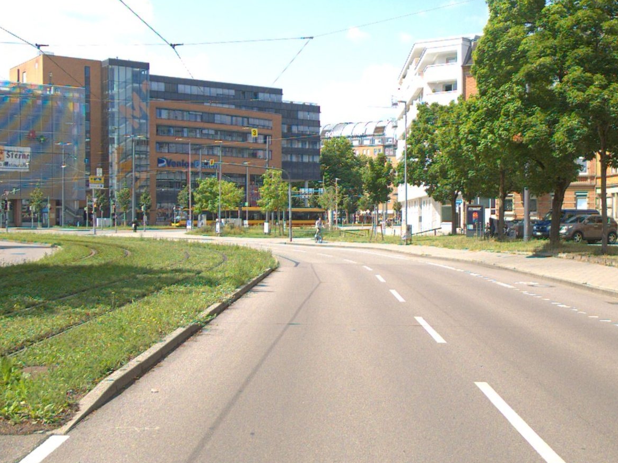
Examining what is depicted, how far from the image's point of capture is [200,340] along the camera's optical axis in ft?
34.8

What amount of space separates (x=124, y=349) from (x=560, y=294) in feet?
40.9

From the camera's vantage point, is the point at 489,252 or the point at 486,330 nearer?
the point at 486,330

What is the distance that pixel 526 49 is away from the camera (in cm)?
3274

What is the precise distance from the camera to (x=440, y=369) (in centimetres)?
890

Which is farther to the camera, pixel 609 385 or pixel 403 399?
pixel 609 385

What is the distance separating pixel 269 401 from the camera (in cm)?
721

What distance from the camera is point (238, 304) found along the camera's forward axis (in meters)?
15.1

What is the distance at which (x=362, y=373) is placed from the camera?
8529mm

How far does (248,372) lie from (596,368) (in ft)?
12.1

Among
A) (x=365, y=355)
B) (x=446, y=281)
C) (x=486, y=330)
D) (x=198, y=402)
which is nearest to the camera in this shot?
(x=198, y=402)

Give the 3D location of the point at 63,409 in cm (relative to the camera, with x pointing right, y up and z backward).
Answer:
(-182, -127, -649)

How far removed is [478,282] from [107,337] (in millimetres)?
14379

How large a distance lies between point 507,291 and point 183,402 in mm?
13942

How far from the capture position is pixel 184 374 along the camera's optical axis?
8.28 m

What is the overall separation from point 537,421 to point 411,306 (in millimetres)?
8985

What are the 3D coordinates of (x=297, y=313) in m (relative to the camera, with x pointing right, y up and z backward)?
(-0.19, -1.28, -14.11)

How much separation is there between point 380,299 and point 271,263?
33.8ft

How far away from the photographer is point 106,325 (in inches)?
428

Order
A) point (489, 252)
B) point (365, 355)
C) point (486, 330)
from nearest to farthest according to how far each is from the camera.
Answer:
point (365, 355)
point (486, 330)
point (489, 252)

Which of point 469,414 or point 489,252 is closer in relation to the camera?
point 469,414

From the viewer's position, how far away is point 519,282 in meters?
22.5

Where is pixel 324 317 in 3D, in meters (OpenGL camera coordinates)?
(0.24, -1.28, -13.40)
